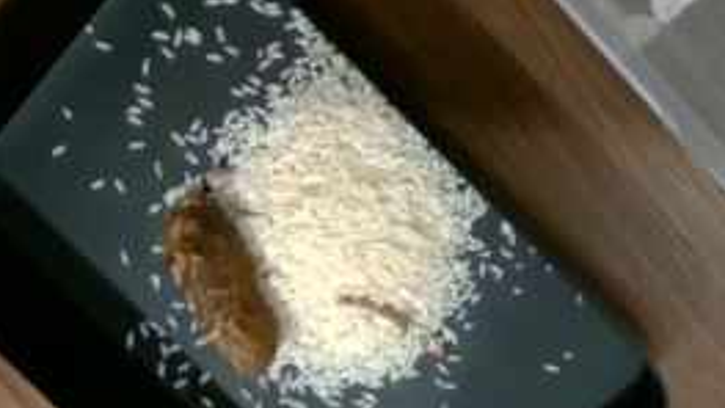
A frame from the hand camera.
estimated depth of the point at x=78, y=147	39.2 cm.
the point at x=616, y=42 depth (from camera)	28.0 cm.
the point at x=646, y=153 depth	31.7 cm.
